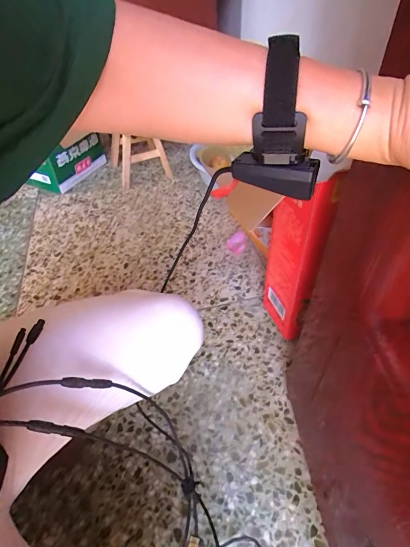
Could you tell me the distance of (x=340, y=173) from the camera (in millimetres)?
492

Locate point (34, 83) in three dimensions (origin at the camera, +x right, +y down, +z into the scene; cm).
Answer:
(-10.9, -12.2, 22.4)

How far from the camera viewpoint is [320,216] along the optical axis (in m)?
0.593

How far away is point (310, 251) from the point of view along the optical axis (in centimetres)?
65.8

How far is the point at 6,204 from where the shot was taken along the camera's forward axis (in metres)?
1.278

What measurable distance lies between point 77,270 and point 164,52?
0.899 meters

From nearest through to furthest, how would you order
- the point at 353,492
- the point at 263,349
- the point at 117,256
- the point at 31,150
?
the point at 31,150 → the point at 353,492 → the point at 263,349 → the point at 117,256

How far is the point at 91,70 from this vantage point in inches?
8.32

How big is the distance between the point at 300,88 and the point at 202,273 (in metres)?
0.802

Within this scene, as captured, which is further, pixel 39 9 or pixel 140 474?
pixel 140 474

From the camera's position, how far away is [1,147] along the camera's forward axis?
9.90 inches

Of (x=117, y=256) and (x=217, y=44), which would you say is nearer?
(x=217, y=44)

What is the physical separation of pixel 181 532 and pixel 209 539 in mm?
50

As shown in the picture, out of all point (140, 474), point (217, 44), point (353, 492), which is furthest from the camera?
point (140, 474)

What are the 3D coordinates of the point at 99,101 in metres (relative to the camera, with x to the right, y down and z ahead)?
(-0.069, -0.114, 0.227)

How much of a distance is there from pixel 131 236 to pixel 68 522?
771mm

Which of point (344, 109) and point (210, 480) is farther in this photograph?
point (210, 480)

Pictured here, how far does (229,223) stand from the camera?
115.7cm

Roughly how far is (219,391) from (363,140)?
2.107 ft

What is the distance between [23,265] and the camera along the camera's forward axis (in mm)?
1060

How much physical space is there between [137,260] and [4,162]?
80.8 cm

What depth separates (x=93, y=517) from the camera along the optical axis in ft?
2.009

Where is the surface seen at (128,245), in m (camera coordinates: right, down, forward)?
(-0.243, -0.091, 1.111)
